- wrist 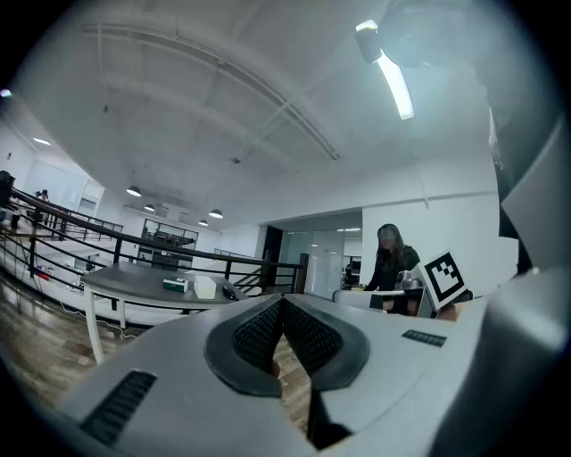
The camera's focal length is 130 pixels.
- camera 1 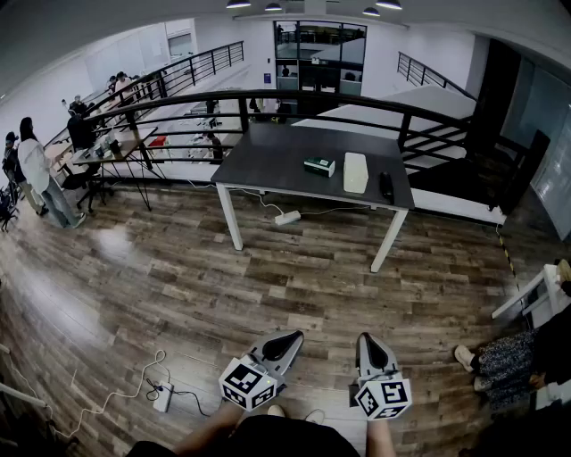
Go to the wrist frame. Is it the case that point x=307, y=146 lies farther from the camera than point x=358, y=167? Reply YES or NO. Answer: YES
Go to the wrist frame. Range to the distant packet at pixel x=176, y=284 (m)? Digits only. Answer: 0.76
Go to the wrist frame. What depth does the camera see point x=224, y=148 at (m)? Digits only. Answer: 3.19
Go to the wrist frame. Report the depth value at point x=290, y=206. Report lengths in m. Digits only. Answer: 3.62
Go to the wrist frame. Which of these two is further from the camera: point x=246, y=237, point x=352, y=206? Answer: point x=246, y=237
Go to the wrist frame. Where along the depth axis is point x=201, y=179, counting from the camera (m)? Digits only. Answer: 4.80
